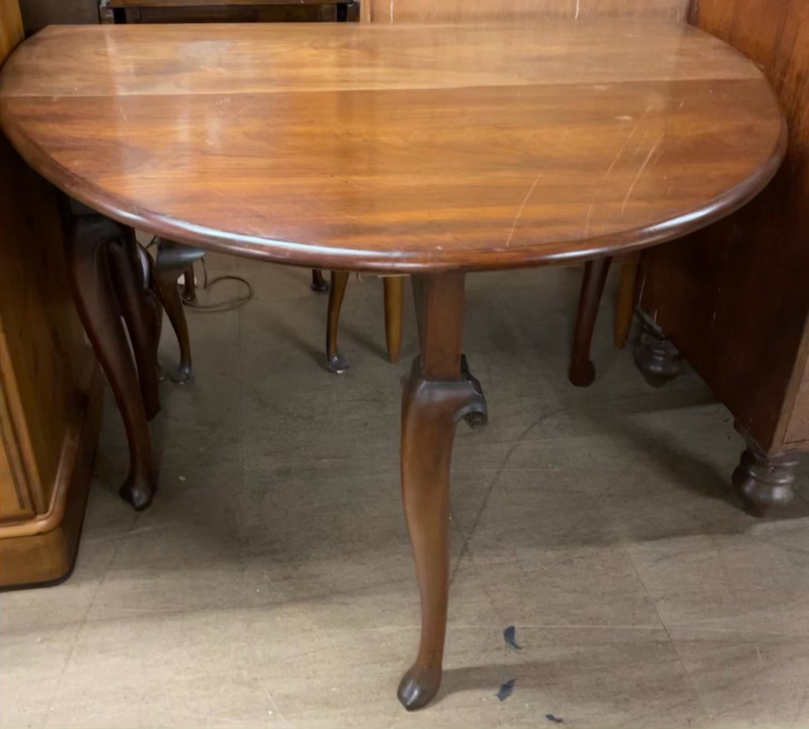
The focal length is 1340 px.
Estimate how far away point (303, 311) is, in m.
2.84
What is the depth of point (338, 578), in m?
2.17
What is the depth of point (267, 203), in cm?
165.5
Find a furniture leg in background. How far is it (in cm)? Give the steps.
Position in the image: (111, 334)
Edges: (92, 216), (148, 504)
Apparent span = √((148 - 92)² + (504 - 216)²) = 293 px
Physical span ≈ 46.4 cm
Depth = focal length · physical span / apparent span = 1340 · 46.4 / 293 = 212.2 cm
